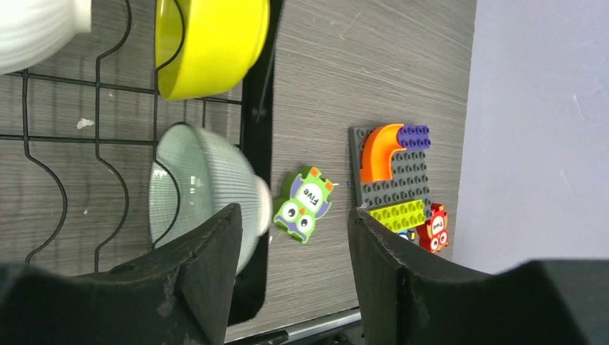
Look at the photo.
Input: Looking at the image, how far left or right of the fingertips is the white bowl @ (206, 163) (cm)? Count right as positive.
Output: -4.8
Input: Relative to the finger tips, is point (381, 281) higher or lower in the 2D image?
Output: lower
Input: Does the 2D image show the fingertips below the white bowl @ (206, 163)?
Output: yes
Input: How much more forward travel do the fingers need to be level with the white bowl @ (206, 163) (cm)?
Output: 3.1
